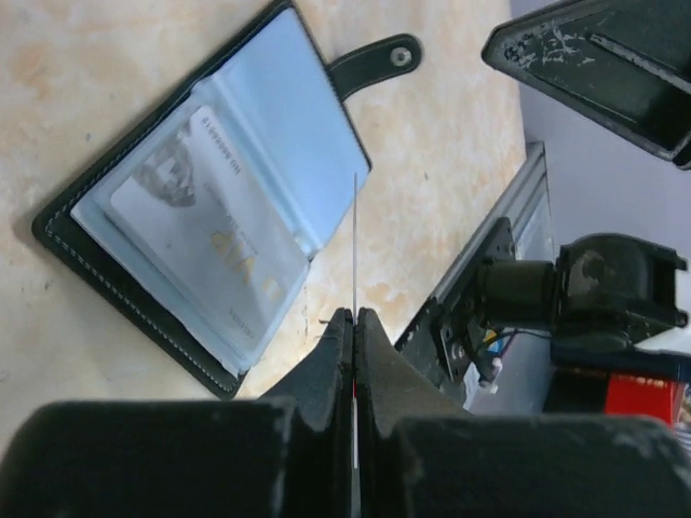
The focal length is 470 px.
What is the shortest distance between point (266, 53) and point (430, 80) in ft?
0.623

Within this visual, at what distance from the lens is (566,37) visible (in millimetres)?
165

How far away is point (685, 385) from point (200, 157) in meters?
0.769

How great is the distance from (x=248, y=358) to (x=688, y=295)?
32.0 centimetres

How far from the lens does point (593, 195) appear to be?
0.654 metres

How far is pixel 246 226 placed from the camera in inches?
7.56

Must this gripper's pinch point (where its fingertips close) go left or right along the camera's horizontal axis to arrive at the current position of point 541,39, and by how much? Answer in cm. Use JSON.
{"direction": "right", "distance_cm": 6.8}

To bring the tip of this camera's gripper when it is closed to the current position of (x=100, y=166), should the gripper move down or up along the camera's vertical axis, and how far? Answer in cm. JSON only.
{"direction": "up", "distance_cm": 4.9}

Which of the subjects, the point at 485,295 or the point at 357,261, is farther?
the point at 485,295

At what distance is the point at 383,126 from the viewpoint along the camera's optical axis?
30.1 centimetres

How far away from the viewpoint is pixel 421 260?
1.159ft

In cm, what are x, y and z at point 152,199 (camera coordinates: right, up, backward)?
(-6.4, 2.0, -15.6)

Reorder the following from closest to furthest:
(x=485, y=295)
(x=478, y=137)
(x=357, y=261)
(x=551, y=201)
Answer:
(x=357, y=261) → (x=485, y=295) → (x=478, y=137) → (x=551, y=201)

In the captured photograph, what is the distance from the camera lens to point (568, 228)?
69.5 cm

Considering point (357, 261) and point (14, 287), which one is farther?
point (357, 261)

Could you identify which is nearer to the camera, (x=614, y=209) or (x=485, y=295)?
(x=485, y=295)

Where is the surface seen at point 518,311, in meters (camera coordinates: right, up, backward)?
(0.148, -0.045, -0.395)

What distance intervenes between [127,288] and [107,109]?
60 millimetres

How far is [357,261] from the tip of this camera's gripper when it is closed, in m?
0.135

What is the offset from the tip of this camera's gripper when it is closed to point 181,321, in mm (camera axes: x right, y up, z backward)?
(-63, -3, -23)

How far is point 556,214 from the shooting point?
2.283ft

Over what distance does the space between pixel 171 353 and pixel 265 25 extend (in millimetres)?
143

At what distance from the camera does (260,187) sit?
198 millimetres

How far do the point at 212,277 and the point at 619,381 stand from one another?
69.3cm

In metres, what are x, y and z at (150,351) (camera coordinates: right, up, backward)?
(-0.071, -0.034, -0.172)

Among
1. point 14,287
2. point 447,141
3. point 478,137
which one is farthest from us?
point 478,137

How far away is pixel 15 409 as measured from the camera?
137 millimetres
